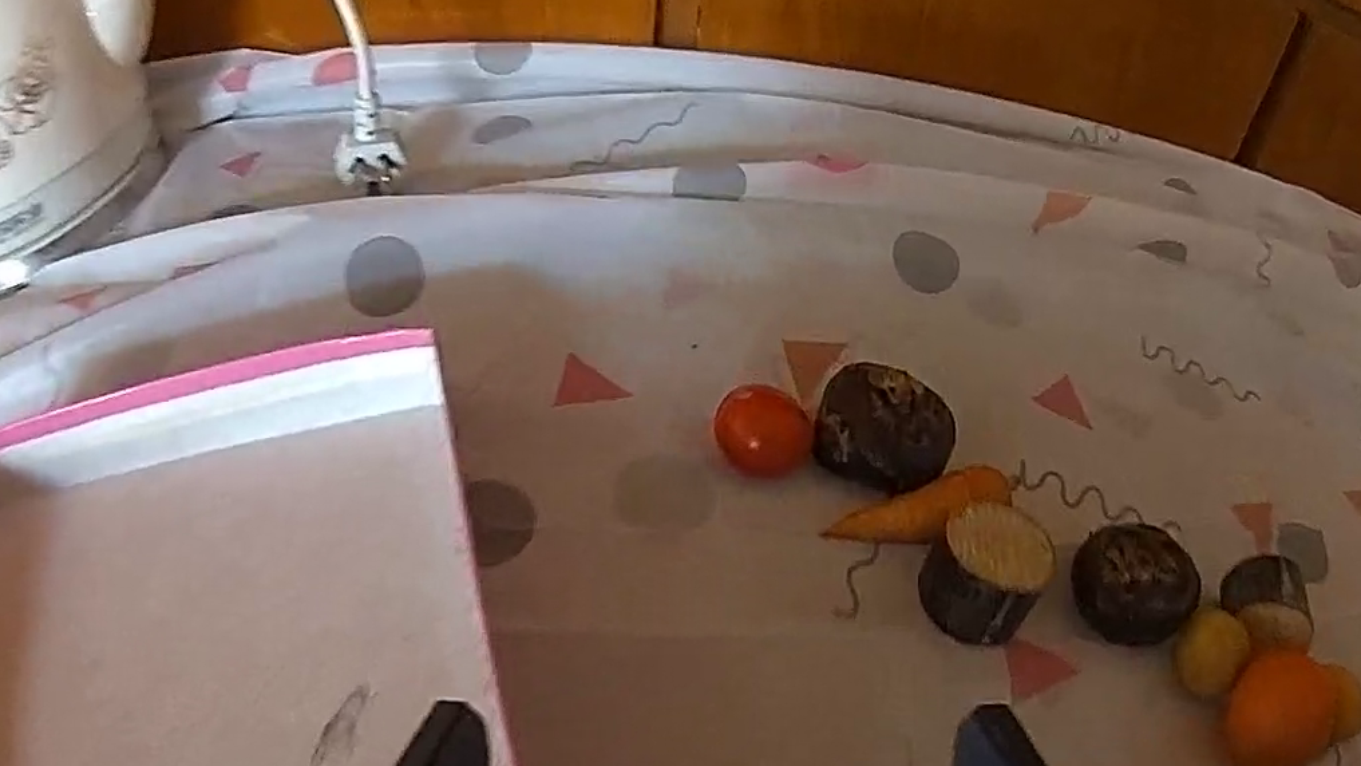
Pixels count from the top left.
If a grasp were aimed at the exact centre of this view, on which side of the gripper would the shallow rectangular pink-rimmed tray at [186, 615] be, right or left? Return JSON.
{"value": "left"}
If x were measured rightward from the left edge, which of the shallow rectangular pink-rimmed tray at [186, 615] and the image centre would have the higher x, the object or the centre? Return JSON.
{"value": "the centre"}
